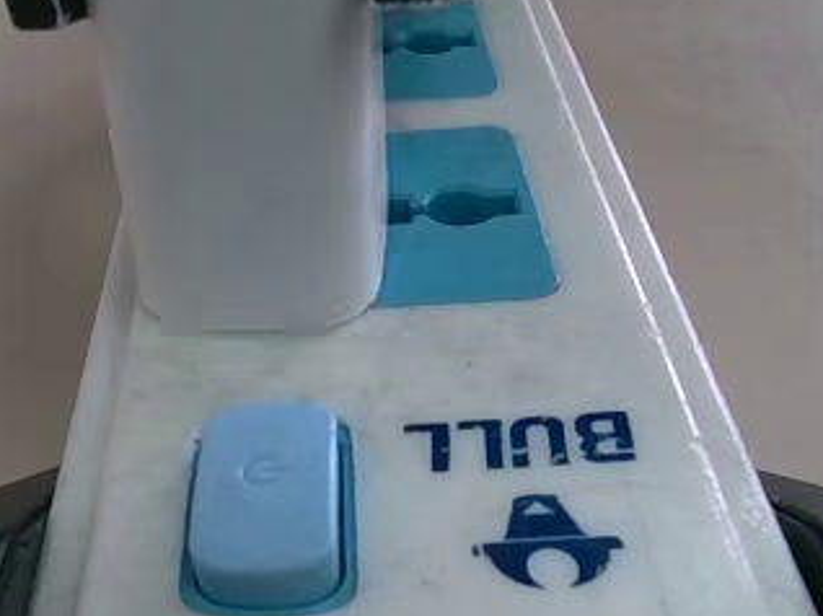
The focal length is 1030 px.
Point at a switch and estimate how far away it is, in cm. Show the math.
Position in the image: (265, 521)
Opposite edges: (190, 507), (340, 507)
Apparent span = 340 − 190 = 150 px
Real span ≈ 1.1 cm
Distance = focal length × real span ÷ apparent span = 1030 × 1.1 ÷ 150 = 7.6 cm
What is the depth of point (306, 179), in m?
0.080
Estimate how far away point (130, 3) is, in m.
0.070
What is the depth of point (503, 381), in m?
0.087
